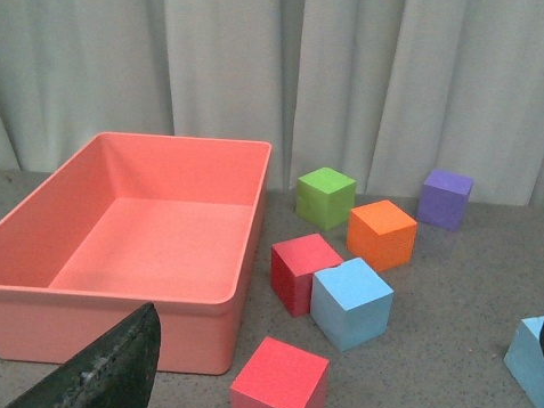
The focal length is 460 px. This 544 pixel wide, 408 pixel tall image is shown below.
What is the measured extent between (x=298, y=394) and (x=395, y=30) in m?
0.50

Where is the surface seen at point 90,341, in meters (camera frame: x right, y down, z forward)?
(-0.155, 0.118, 0.394)

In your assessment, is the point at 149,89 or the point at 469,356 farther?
the point at 149,89

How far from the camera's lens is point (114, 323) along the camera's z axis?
0.38m

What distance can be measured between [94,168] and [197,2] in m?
0.26

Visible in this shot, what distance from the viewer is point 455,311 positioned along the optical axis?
49.1 cm

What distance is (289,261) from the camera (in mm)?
469

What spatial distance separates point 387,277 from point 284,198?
0.23 meters

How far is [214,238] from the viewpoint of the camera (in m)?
0.60

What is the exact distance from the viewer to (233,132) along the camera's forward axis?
0.70 m

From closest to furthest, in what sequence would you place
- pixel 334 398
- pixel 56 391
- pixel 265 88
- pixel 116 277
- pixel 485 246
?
pixel 56 391
pixel 334 398
pixel 116 277
pixel 485 246
pixel 265 88

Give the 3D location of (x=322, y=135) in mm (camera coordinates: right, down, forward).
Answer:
(75, -101, 683)

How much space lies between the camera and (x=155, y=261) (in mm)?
561

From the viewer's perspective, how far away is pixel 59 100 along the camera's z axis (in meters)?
0.73

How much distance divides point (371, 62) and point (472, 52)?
137 millimetres

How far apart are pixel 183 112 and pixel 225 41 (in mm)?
123

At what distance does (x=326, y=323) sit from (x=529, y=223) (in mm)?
409

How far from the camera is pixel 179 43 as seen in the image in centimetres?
64.9

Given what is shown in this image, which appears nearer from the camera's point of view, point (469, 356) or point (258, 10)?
point (469, 356)

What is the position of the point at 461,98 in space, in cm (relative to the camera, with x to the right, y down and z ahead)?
(27.1, -15.1, 64.4)

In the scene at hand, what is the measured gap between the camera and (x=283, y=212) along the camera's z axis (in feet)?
2.21

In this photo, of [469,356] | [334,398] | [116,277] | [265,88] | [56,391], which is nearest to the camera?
[56,391]

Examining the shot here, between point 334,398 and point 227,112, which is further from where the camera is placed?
point 227,112
